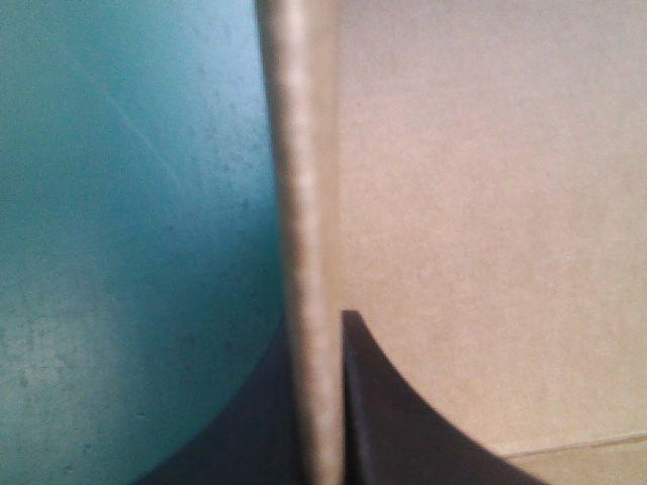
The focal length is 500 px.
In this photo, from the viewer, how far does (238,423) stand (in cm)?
7.3

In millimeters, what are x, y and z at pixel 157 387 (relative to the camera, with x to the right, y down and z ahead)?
(-82, 87, 256)

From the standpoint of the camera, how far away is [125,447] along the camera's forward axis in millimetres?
255

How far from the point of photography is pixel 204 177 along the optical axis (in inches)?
10.14

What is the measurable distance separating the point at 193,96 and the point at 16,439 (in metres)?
0.192

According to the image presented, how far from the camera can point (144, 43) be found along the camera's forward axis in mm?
255

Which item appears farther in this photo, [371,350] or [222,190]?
[222,190]

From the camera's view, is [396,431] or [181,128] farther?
[181,128]

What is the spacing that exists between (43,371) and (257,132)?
0.160m

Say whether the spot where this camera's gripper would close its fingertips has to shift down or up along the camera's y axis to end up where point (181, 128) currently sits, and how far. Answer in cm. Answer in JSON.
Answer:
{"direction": "up", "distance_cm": 7.7}

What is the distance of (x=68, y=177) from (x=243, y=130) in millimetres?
90

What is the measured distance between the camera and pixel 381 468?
6.1 cm

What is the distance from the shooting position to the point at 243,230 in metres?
0.259

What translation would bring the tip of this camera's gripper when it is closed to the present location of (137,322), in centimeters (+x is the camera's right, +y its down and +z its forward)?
(-9.3, 2.2, 13.5)

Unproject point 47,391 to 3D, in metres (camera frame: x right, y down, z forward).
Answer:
(-0.135, 0.087, 0.251)

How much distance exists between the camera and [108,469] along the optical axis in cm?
25.4

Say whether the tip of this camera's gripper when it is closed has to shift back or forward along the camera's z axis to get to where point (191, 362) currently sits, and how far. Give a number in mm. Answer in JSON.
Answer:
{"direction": "forward", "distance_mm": 137}

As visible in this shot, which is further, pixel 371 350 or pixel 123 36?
pixel 123 36

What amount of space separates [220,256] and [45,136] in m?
0.104

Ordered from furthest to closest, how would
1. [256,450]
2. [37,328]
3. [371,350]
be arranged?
[37,328]
[371,350]
[256,450]

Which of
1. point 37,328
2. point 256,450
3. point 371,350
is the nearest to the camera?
point 256,450

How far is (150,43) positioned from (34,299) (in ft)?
0.460

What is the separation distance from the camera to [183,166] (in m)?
0.257

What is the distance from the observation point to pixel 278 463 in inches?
2.46

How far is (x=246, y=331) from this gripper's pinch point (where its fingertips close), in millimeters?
148

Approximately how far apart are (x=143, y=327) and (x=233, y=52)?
149 mm

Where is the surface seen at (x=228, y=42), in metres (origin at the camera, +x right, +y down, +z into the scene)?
(-0.047, -0.090, 0.259)
